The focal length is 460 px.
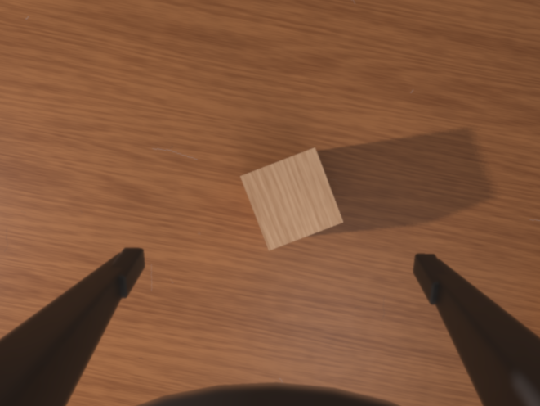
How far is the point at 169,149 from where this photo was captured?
0.884 ft

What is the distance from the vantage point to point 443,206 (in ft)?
0.887

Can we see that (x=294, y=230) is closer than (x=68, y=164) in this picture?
Yes

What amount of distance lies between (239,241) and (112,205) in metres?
0.077

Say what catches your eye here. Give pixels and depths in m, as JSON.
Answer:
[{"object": "cube", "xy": [292, 199], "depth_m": 0.231}]

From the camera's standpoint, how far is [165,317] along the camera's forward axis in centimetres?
27.4

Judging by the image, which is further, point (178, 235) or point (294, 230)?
point (178, 235)

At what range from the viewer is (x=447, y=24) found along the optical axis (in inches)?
10.43

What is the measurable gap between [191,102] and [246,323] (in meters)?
0.133

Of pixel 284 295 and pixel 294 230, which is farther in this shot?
pixel 284 295

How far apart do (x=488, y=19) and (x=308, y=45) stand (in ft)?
0.345

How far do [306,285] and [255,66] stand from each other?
0.428 feet

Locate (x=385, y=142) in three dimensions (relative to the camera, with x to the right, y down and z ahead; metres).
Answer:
(0.067, -0.035, 0.269)

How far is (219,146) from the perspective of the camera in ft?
0.883

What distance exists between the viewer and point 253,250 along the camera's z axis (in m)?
0.272

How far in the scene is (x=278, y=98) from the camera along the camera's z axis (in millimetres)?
268

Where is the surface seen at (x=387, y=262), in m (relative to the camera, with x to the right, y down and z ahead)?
(0.069, 0.035, 0.272)

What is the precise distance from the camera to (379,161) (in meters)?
0.269
